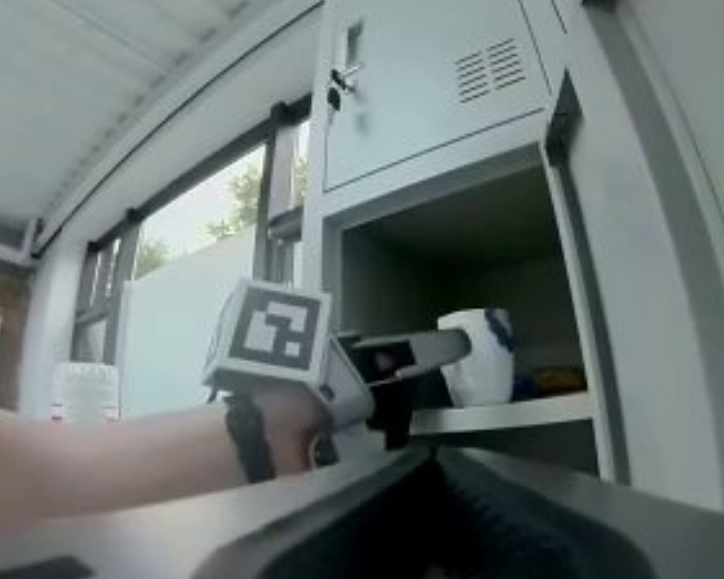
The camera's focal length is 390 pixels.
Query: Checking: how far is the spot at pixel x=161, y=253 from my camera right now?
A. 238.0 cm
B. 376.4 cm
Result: A.
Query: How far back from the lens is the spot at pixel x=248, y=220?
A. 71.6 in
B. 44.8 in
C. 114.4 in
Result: A.
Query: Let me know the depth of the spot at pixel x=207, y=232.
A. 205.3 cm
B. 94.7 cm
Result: A.
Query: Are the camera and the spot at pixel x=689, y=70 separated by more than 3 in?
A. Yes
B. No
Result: A.
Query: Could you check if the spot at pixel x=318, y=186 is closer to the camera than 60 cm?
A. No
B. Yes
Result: B.
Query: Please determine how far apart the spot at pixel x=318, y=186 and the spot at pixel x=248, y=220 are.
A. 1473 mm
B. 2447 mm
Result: A.
